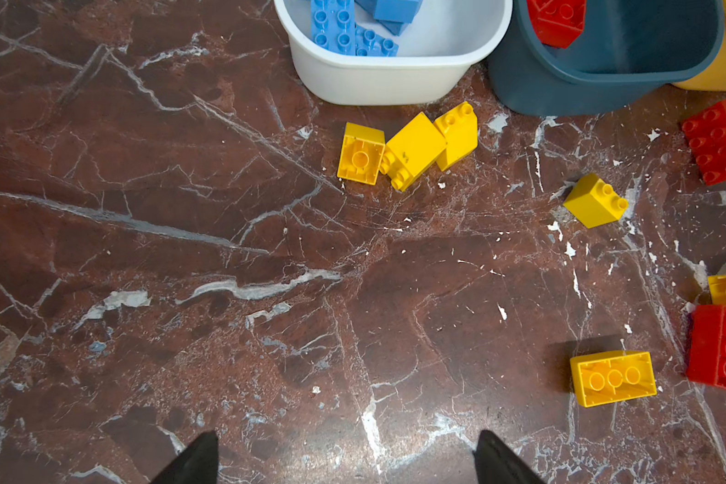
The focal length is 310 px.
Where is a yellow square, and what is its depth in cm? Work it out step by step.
Location: (612, 377)
Edges: (609, 352), (617, 400)
Apparent size = sqrt((617 - 609)^2 + (400 - 352)^2) = 49 px
Real size ≈ 3.7 cm
Depth = focal length * real size / apparent size = 310 * 3.7 / 49 = 23.4 cm
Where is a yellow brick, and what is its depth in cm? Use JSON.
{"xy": [594, 203], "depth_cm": 25.1}
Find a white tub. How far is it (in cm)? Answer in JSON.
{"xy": [456, 31], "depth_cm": 26.1}
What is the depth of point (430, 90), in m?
0.239
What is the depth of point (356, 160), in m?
0.239
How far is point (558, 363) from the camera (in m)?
0.261
